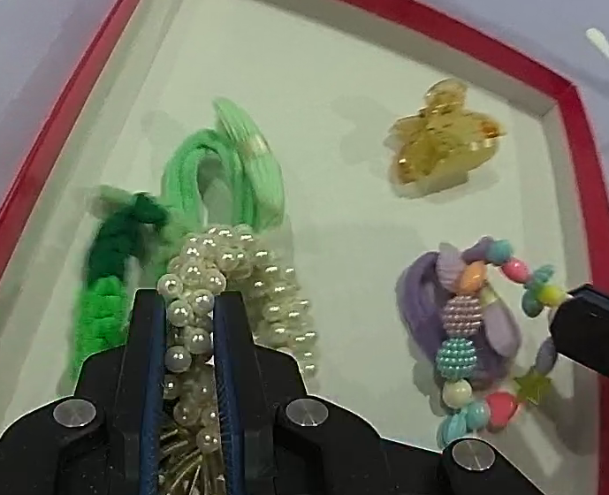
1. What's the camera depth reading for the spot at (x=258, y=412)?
About 84 mm.
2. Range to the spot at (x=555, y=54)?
About 289 mm.
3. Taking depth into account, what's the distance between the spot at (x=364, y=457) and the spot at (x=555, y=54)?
About 293 mm.
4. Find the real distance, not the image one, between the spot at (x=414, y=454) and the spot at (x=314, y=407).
About 18 mm.
